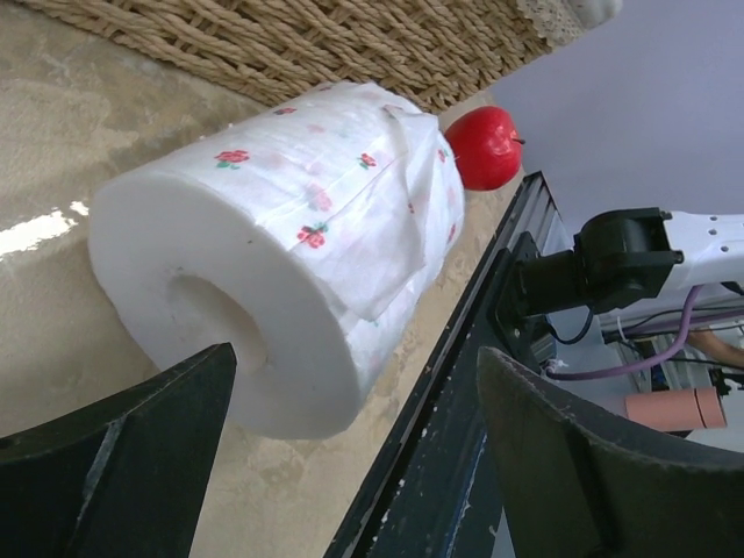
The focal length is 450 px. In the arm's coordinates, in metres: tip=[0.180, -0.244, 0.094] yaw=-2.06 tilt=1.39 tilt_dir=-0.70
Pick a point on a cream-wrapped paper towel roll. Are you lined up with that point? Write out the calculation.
Cream-wrapped paper towel roll: at (291, 237)
Going straight down, the gripper lands at: (354, 357)
Offset right in the image ~ -0.042 m
Offset up in the image ~ 0.021 m
Image right, in the arm's axes = (cos(yaw), sin(yaw)) = (cos(-2.06), sin(-2.06)) = (-0.470, -0.883)
Image up, in the arm's axes = (-sin(yaw), cos(yaw)) = (0.883, -0.470)
Move = offset right * image right + offset up * image up = -0.042 * (-0.470, -0.883) + 0.021 * (0.883, -0.470) = (0.038, 0.027) m
Target = tip + move = (0.180, -0.244) + (0.038, 0.027) = (0.218, -0.217) m
Length of the move = sqrt(0.038**2 + 0.027**2) = 0.047 m
Lined up (within 0.02 m)? 0.047 >= 0.02, so no
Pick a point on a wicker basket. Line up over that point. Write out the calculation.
Wicker basket: at (435, 51)
Going straight down, the gripper lands at: (354, 357)
Offset right in the image ~ 0.048 m
Offset up in the image ~ 0.188 m
Image right, in the arm's axes = (cos(yaw), sin(yaw)) = (cos(-2.06), sin(-2.06)) = (-0.470, -0.883)
Image up, in the arm's axes = (-sin(yaw), cos(yaw)) = (0.883, -0.470)
Move = offset right * image right + offset up * image up = 0.048 * (-0.470, -0.883) + 0.188 * (0.883, -0.470) = (0.143, -0.131) m
Target = tip + move = (0.180, -0.244) + (0.143, -0.131) = (0.323, -0.375) m
Length of the move = sqrt(0.143**2 + (-0.131)**2) = 0.194 m
Lined up before the move (within 0.02 m)? 0.194 >= 0.02, so no
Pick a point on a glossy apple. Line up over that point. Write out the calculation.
Glossy apple: at (484, 140)
Going straight down, the gripper lands at: (354, 357)
Offset right in the image ~ 0.195 m
Offset up in the image ~ 0.253 m
Image right, in the arm's axes = (cos(yaw), sin(yaw)) = (cos(-2.06), sin(-2.06)) = (-0.470, -0.883)
Image up, in the arm's axes = (-sin(yaw), cos(yaw)) = (0.883, -0.470)
Move = offset right * image right + offset up * image up = 0.195 * (-0.470, -0.883) + 0.253 * (0.883, -0.470) = (0.132, -0.291) m
Target = tip + move = (0.180, -0.244) + (0.132, -0.291) = (0.312, -0.535) m
Length of the move = sqrt(0.132**2 + (-0.291)**2) = 0.320 m
Lined up before the move (within 0.02 m)? 0.320 >= 0.02, so no
